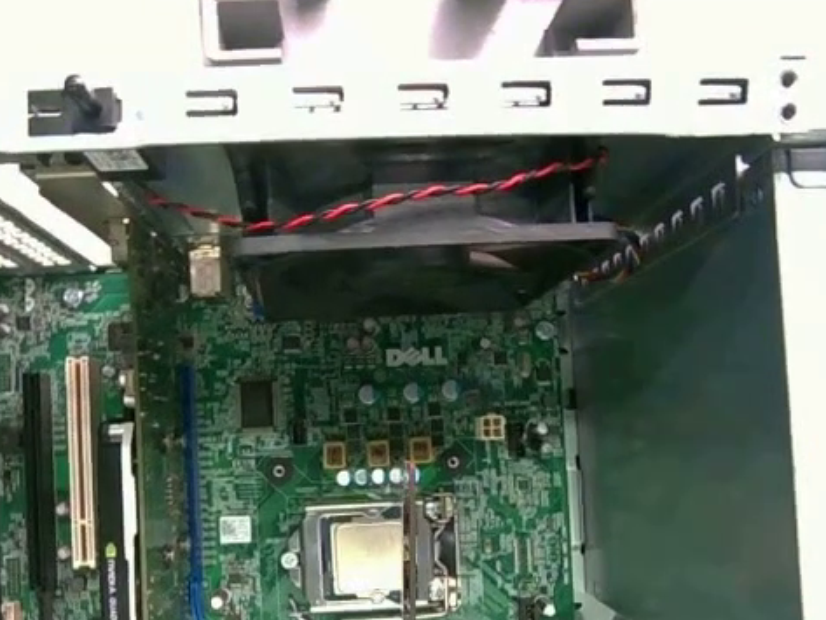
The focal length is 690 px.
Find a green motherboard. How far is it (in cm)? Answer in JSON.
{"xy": [210, 467], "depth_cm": 29.5}
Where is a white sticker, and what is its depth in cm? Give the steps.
Pixel: (117, 161)
Opposite edges: (88, 160), (144, 160)
Size in the image = 144 - 88 = 56 px
Physical size ≈ 1.3 cm
Depth = focal length · physical size / size in the image = 690 · 1.3 / 56 = 16.0 cm
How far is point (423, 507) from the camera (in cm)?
29.4
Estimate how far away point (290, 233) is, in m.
0.157
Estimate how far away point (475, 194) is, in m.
0.154
